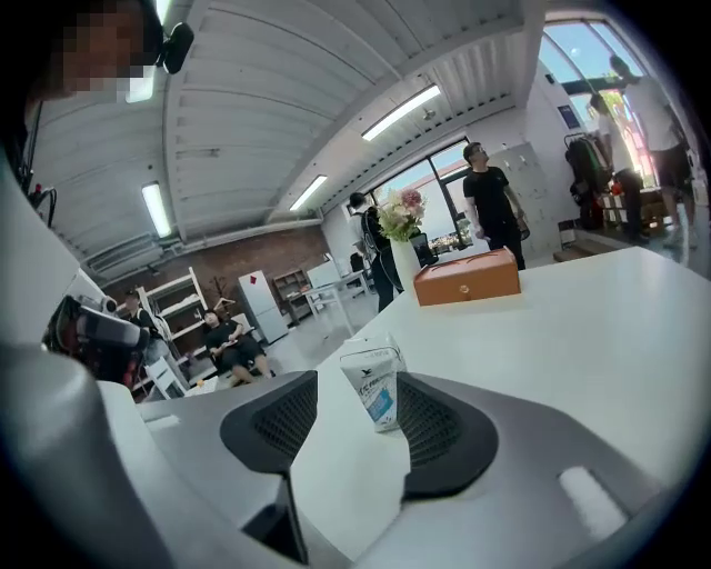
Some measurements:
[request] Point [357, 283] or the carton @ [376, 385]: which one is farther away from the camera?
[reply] Point [357, 283] is farther.
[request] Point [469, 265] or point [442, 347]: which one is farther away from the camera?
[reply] Point [469, 265] is farther.
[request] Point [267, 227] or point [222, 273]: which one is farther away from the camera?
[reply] Point [267, 227] is farther.
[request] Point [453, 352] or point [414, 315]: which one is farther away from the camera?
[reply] Point [414, 315] is farther.
